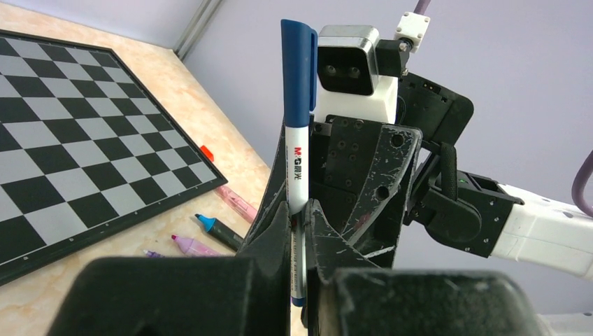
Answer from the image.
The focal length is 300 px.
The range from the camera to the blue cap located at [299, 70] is 0.12 m.
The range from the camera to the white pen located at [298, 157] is 0.13 m.
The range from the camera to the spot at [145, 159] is 0.41 m.
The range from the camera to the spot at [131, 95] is 0.48 m.
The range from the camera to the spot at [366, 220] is 0.17 m.
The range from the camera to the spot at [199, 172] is 0.47 m.
